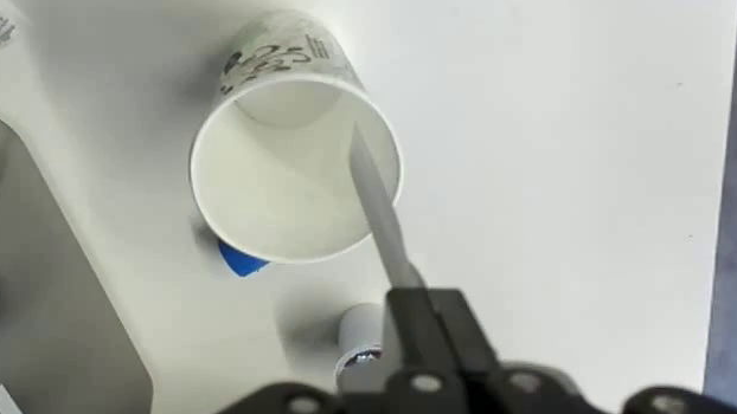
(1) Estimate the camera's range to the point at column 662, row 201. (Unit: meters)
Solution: It's 0.529 m away.
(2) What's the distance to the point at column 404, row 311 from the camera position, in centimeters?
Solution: 15.6 cm, roughly.
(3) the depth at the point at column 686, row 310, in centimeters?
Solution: Somewhere near 57.4 cm.
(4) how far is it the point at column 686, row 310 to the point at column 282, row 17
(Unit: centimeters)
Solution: Estimated: 32.3 cm.
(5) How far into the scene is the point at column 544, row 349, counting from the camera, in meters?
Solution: The point at column 544, row 349 sits about 0.578 m away.
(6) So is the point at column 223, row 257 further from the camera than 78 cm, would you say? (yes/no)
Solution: No
